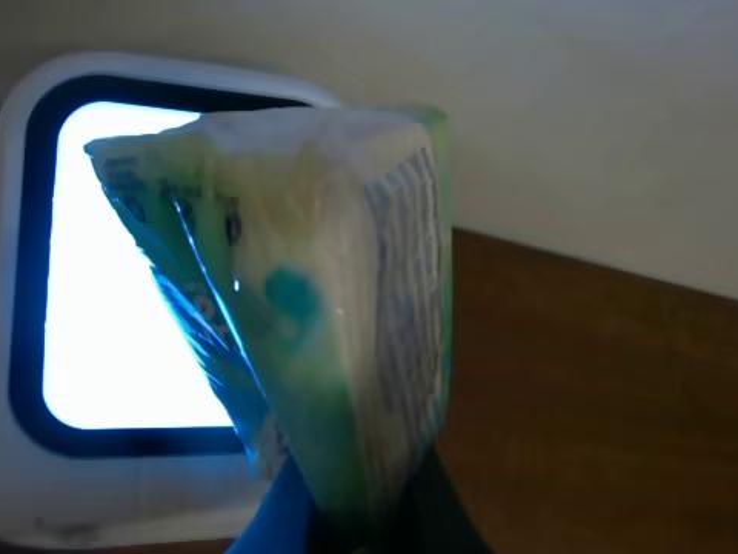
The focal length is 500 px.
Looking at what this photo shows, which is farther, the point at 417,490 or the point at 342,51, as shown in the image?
the point at 342,51

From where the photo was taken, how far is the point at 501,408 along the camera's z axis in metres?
0.208

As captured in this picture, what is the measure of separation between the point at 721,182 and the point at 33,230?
232 millimetres

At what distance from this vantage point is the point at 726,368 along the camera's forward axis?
0.816 ft

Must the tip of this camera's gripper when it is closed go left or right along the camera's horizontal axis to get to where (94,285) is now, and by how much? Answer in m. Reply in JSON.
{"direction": "left", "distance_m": 0.059}

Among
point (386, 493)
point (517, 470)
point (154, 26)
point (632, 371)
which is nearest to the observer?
point (386, 493)

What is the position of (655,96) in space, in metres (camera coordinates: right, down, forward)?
(0.094, -0.059, 0.164)

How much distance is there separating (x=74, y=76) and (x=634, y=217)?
217 mm

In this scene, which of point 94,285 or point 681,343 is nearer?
point 94,285

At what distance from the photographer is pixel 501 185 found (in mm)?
214

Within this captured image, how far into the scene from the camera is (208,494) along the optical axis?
11.3 centimetres

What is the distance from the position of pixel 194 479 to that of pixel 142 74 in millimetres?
95

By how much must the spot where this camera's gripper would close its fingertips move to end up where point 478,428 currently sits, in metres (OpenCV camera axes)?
(0.046, 0.027, 0.107)

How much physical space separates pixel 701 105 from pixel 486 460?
148 mm

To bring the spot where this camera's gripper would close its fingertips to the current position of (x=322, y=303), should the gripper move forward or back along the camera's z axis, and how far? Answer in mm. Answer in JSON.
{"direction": "back", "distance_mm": 40}

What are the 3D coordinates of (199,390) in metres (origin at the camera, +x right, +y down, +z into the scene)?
(-0.039, 0.026, 0.114)

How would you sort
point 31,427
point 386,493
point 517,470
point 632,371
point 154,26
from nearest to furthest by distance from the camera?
point 386,493, point 31,427, point 154,26, point 517,470, point 632,371

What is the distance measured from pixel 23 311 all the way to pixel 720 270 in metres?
0.291

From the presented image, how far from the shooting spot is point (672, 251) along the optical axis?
0.796 feet

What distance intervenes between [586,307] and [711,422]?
0.255 ft

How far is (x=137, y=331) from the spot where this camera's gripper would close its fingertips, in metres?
0.058

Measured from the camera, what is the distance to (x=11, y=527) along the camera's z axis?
108mm

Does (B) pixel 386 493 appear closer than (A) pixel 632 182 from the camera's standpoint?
Yes

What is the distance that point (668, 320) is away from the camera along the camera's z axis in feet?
0.822

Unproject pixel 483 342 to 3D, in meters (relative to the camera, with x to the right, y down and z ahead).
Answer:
(0.050, 0.028, 0.217)

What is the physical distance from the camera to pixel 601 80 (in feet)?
0.530

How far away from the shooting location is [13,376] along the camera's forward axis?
0.342ft
